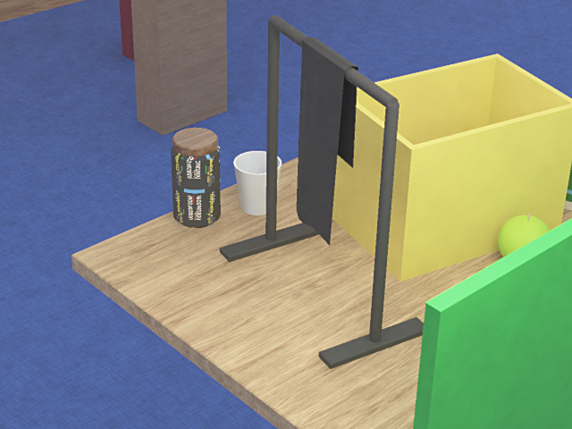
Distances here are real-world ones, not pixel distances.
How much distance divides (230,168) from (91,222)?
50.9cm

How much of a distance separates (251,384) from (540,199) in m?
0.562

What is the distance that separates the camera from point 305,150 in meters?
1.599

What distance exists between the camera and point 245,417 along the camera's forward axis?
276.0cm

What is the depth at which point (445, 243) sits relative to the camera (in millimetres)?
1742

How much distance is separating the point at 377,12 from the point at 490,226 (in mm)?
3176

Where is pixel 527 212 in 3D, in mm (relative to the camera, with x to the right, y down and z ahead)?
(367, -3, 1800)

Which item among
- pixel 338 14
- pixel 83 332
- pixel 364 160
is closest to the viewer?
pixel 364 160

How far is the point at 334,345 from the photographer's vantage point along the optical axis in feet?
5.265

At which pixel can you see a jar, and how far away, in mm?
(196, 177), 1790 mm

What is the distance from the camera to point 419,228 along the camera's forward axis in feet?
5.576

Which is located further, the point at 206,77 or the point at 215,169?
the point at 206,77

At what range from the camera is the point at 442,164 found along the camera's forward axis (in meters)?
1.661

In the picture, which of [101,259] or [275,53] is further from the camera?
[101,259]

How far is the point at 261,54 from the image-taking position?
14.678 feet

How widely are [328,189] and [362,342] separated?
211 millimetres

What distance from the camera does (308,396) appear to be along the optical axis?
1.516 meters

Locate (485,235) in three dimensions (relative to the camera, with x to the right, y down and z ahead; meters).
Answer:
(0.299, 0.031, 1.778)
